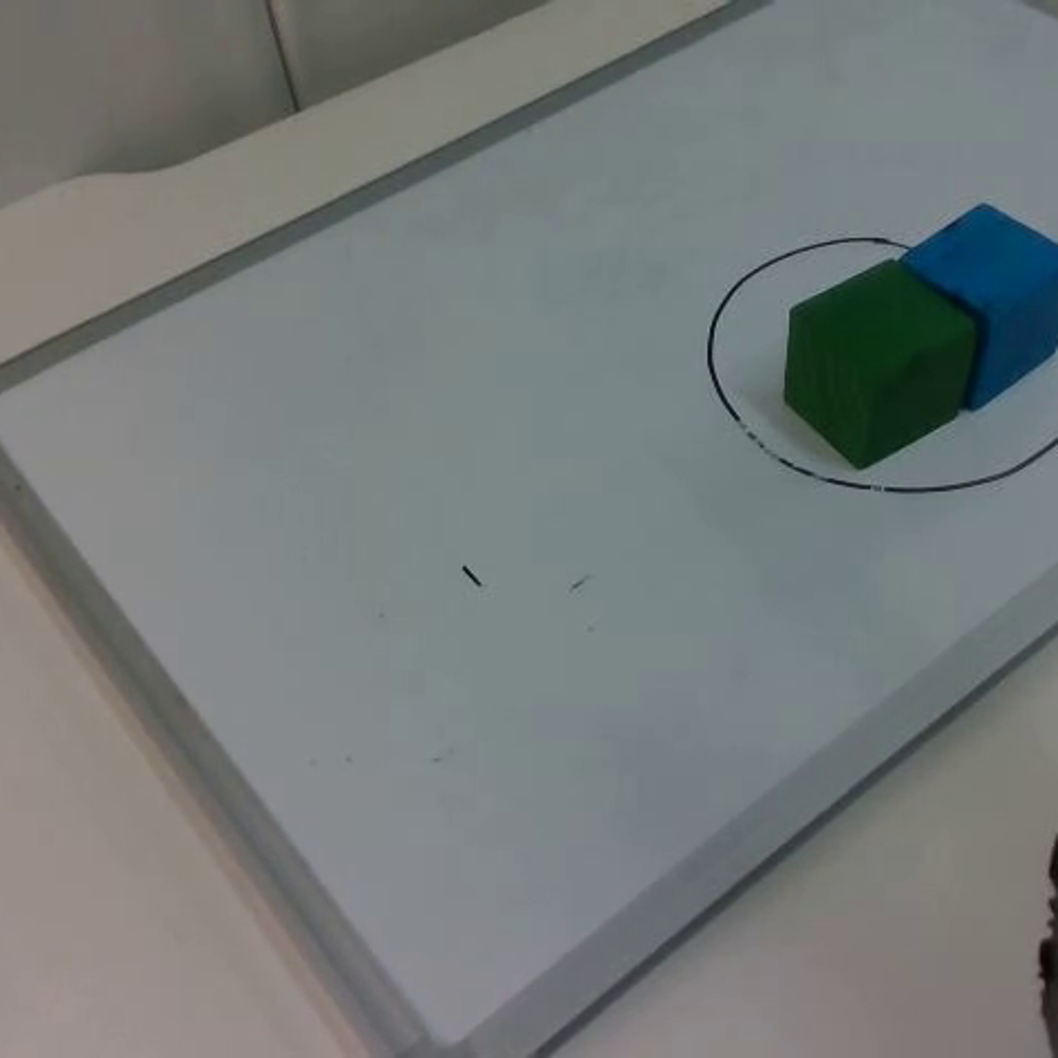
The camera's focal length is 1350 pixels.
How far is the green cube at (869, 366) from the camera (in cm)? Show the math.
Real span ≈ 7.7 cm
Edges: (789, 407), (970, 316)
Span in the image = √((970 - 789)² + (407 - 316)²) = 203 px
Depth = focal length × real span / span in the image = 1350 × 7.7 / 203 = 51.2 cm
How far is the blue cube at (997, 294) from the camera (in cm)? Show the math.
Real span ≈ 6.6 cm
Edges: (952, 225), (1042, 362)
Span in the image = √((1042 - 952)² + (362 - 225)²) = 164 px
Depth = focal length × real span / span in the image = 1350 × 6.6 / 164 = 54.3 cm
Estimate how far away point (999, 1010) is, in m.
0.388
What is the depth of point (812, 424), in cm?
53.6
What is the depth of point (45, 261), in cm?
66.1
